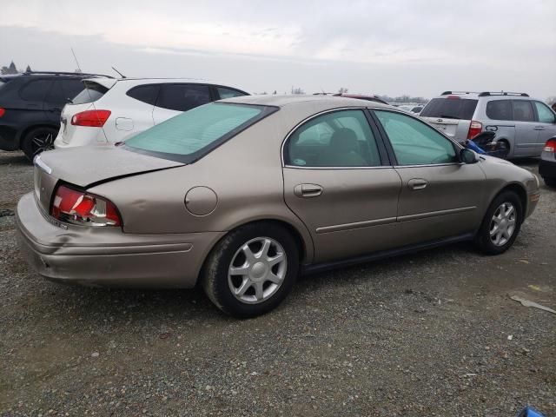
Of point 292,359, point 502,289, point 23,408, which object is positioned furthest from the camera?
point 502,289

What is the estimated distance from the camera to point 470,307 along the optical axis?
3.51 metres

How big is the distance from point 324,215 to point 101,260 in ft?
4.85

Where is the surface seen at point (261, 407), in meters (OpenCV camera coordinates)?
(-0.08, 0.96, 2.34)

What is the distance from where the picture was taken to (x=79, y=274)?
104 inches

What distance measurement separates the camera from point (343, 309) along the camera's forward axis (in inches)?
133

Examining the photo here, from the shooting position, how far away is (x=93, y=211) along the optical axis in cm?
265

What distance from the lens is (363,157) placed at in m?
3.64

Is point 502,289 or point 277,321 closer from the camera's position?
point 277,321

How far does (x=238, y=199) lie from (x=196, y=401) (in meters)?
1.16

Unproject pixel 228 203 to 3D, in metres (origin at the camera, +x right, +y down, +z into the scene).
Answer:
(-0.30, -0.03, 2.88)

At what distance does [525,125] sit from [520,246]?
599 cm

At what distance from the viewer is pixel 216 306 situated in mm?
3062

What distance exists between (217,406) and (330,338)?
909mm

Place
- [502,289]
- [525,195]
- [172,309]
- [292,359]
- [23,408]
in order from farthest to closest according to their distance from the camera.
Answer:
[525,195]
[502,289]
[172,309]
[292,359]
[23,408]

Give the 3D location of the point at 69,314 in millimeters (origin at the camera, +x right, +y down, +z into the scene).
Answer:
(-1357, 688, 3143)

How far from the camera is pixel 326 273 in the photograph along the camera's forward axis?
4.04 metres

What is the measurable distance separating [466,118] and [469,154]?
5.27 meters

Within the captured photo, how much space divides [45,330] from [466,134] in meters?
7.91

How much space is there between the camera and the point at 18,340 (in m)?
2.83

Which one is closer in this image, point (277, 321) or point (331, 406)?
point (331, 406)

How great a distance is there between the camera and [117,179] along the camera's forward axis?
271 cm
